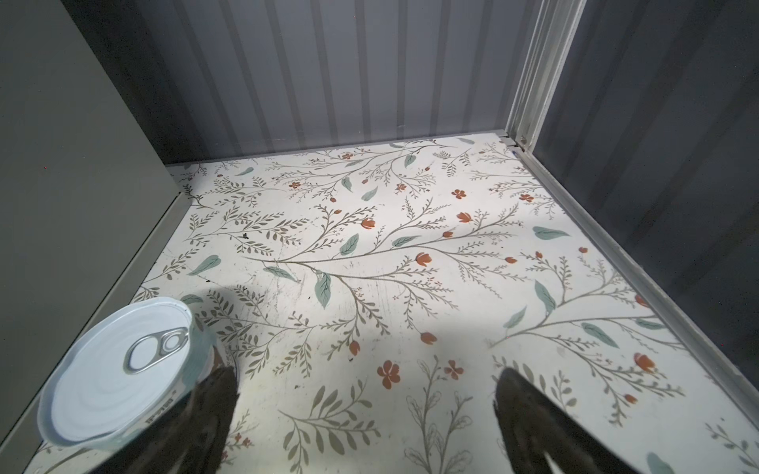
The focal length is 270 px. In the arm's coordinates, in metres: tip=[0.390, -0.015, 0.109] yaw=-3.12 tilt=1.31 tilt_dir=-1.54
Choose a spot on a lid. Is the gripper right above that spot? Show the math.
Lid: pixel (125, 366)
Spot straight below the gripper: (372, 452)
Error right in the picture ≈ -0.134 m
Error up in the picture ≈ 0.028 m
Picture right, in the arm's axes = (cos(yaw), sin(yaw)) = (cos(-3.12), sin(-3.12)) = (-1.000, -0.022)
Picture up, in the arm's axes = (-sin(yaw), cos(yaw)) = (0.022, -1.000)
Move = error right * picture right + error up * picture up = -0.134 * (-1.000, -0.022) + 0.028 * (0.022, -1.000) = (0.135, -0.025) m
Target = tip + move = (0.390, -0.015) + (0.135, -0.025) = (0.525, -0.040) m
Distance to move = sqrt(0.135^2 + (-0.025)^2) = 0.137 m
Lined up (within 0.02 m)? 0.137 >= 0.02, so no
